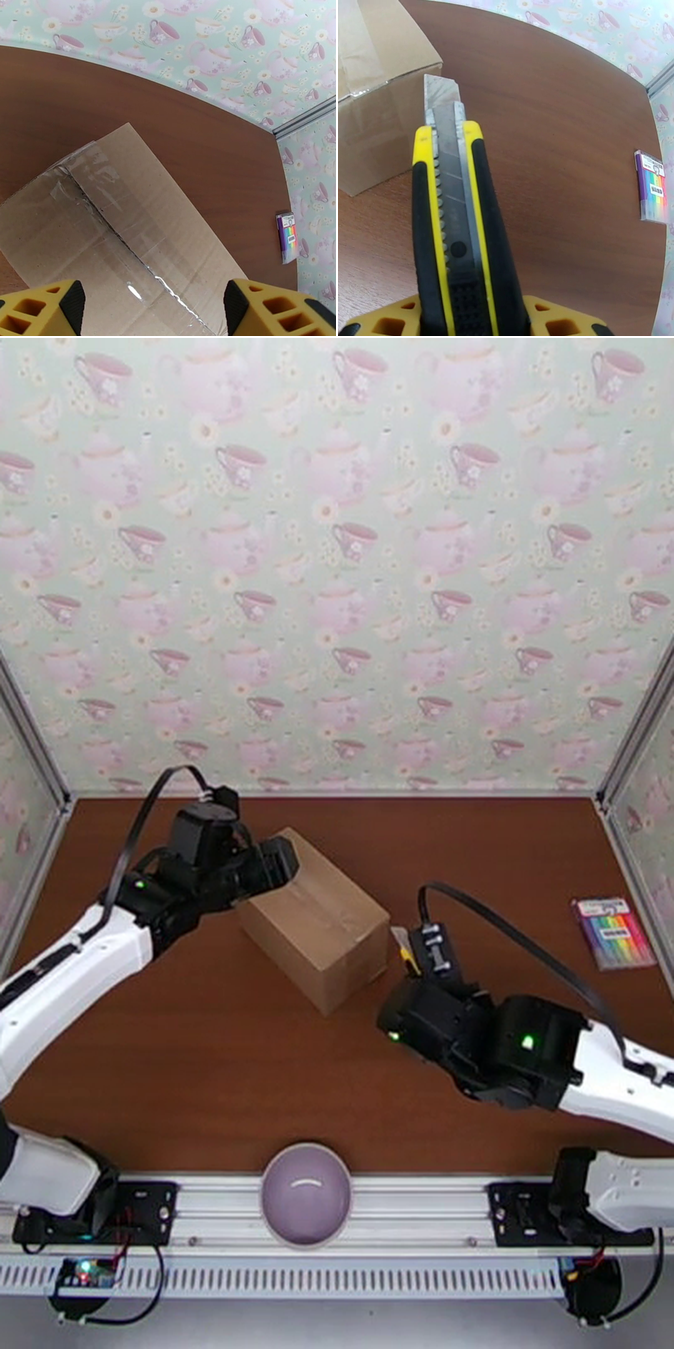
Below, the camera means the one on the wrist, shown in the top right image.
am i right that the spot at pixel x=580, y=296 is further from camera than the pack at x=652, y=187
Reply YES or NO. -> NO
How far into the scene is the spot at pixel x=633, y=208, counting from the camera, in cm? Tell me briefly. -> In this image, the depth of the spot at pixel x=633, y=208 is roughly 36.4 cm.
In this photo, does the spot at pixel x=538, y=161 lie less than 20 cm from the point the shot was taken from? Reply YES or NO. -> NO
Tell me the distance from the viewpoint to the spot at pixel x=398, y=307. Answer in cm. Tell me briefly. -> The spot at pixel x=398, y=307 has a depth from the camera of 6.7 cm.
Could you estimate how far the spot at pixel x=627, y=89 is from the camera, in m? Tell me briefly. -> The spot at pixel x=627, y=89 sits 0.503 m from the camera.
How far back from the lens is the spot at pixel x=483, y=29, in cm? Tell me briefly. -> Relative to the camera, the spot at pixel x=483, y=29 sits at a depth of 42.1 cm.
